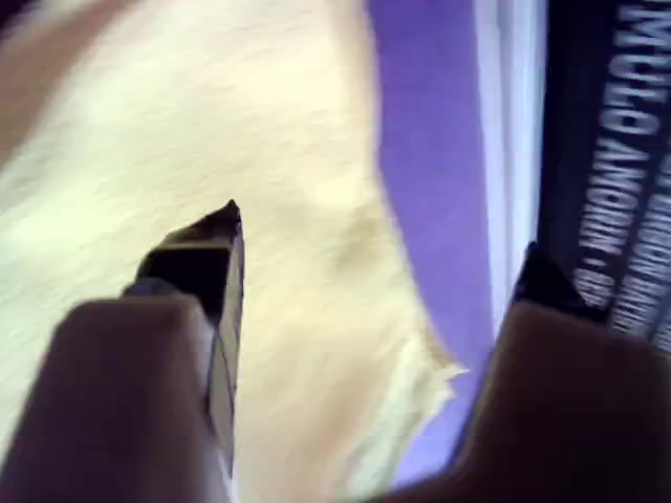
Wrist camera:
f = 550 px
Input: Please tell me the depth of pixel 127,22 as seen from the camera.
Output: Approximately 0.106 m.
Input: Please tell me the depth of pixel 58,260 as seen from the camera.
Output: Approximately 0.111 m.
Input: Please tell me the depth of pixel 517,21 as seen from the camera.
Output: Approximately 0.277 m.
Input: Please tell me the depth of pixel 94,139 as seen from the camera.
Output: Approximately 0.109 m.
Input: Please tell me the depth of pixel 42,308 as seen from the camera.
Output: Approximately 0.113 m.
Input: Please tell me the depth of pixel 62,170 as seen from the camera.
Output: Approximately 0.105 m.
